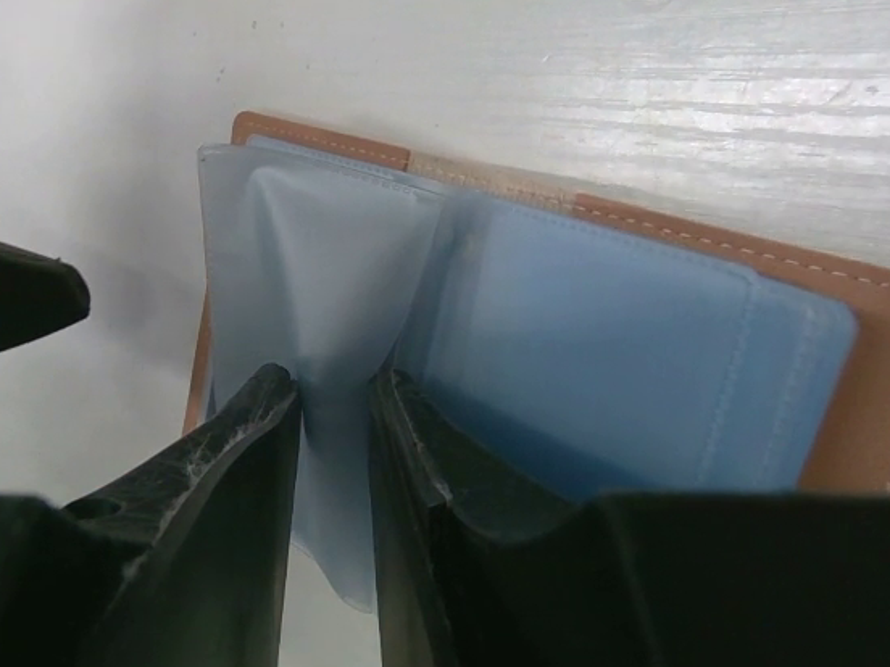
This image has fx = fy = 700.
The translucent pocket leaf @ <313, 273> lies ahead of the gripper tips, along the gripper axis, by 2.2 cm.
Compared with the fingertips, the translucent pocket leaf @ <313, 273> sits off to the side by 0.4 cm to the left.
